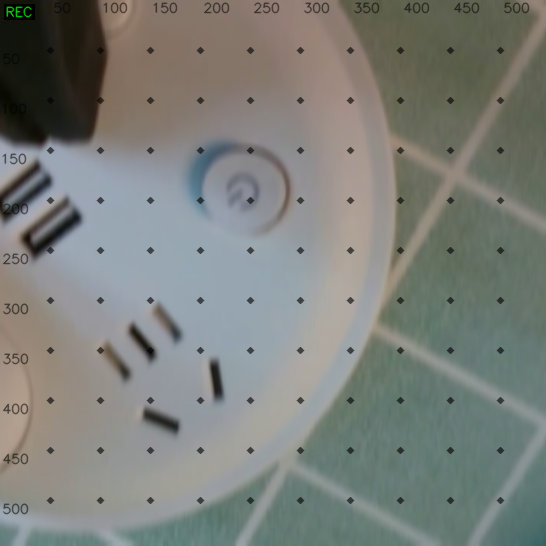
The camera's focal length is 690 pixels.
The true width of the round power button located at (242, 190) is 1.5 centimetres.
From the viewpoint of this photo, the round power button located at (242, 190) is 11.6 centimetres away.
